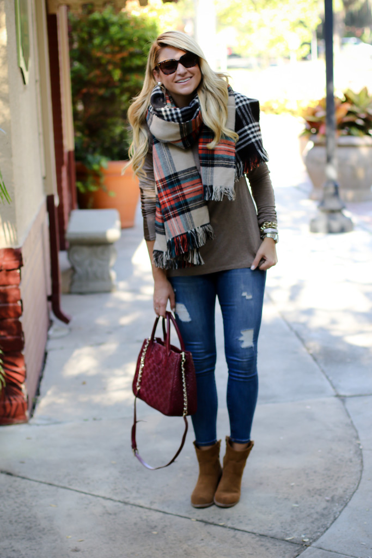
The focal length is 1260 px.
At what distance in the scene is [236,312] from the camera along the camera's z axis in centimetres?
484

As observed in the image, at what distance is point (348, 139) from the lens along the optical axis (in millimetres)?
18377

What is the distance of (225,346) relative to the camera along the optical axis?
5.04m

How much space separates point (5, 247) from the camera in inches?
243

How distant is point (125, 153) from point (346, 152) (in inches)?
127

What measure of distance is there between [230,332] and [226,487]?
72 centimetres

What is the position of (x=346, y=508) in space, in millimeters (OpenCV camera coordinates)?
(644, 923, 5077)

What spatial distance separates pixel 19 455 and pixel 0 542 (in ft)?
4.14

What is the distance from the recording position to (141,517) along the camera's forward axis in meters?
5.09

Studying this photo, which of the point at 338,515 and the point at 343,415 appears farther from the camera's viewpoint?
the point at 343,415

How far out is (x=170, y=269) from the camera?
16.1ft

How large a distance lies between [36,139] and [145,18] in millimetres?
11119

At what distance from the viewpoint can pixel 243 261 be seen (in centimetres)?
480

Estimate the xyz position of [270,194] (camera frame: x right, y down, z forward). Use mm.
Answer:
(337, -333, 5005)

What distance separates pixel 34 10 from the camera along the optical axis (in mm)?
8724

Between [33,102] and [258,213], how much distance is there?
3.57 metres

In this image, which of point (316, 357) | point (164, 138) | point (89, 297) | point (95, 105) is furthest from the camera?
point (95, 105)

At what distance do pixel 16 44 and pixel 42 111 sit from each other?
9.62 feet

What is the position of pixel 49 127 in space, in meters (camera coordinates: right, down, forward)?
(-1.00, -1.10, 9.23)

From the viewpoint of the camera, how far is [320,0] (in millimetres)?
50353

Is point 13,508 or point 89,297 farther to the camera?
point 89,297

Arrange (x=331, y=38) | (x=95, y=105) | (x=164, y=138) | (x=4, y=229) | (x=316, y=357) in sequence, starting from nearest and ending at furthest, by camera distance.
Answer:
(x=164, y=138), (x=4, y=229), (x=316, y=357), (x=331, y=38), (x=95, y=105)

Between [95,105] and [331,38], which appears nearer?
[331,38]
